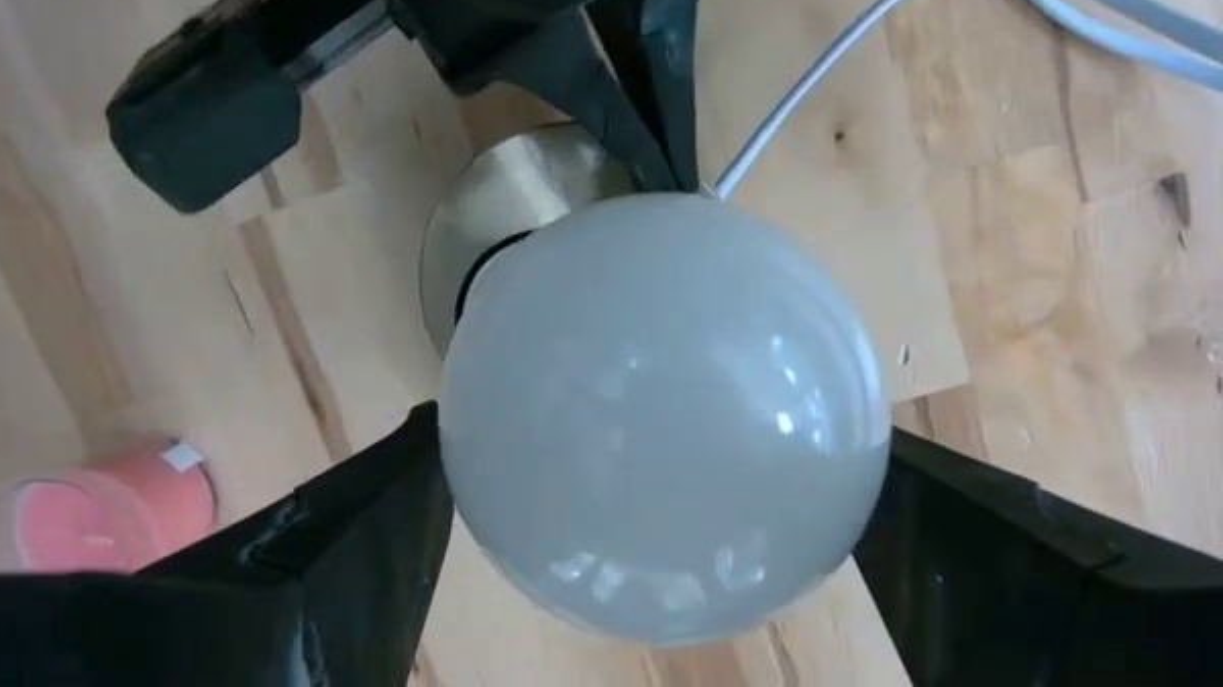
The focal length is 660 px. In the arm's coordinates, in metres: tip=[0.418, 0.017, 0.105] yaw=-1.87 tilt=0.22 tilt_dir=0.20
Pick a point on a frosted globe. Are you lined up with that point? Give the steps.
Frosted globe: at (665, 414)
Where the gripper would land: (647, 436)
Offset right in the picture ≈ 0.002 m
Offset up in the picture ≈ 0.013 m
Picture right, in the arm's axes = (cos(yaw), sin(yaw)) = (cos(-1.87), sin(-1.87)) = (-0.295, -0.956)
Picture up, in the arm's axes = (-sin(yaw), cos(yaw)) = (0.956, -0.295)
Move = offset right × picture right + offset up × picture up = 0.002 × (-0.295, -0.956) + 0.013 × (0.956, -0.295) = (0.012, -0.006) m
Goal = tip + move = (0.418, 0.017) + (0.012, -0.006) = (0.430, 0.011) m
Distance to move = √(0.012² + (-0.006)²) = 0.013 m
Lined up (within 0.02 m)? 0.013 < 0.02, so yes
